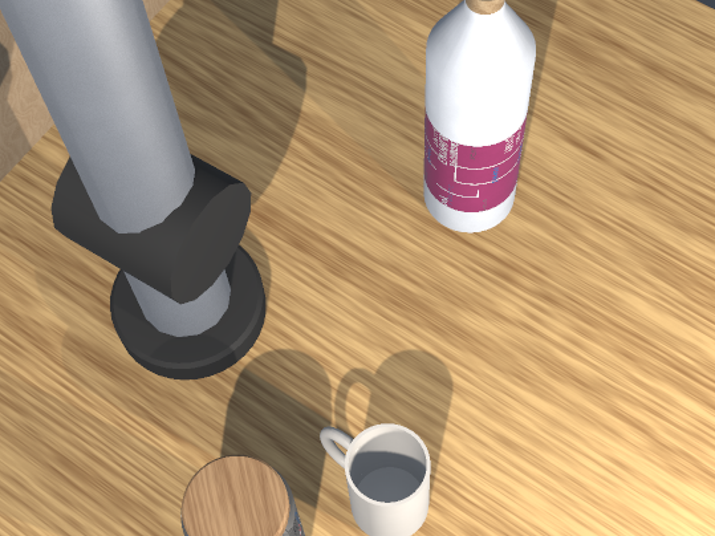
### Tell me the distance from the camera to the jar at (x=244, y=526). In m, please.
0.921

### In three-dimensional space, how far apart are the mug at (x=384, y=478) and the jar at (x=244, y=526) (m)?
0.196

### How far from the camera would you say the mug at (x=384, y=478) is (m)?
1.085

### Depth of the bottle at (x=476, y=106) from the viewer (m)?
1.001

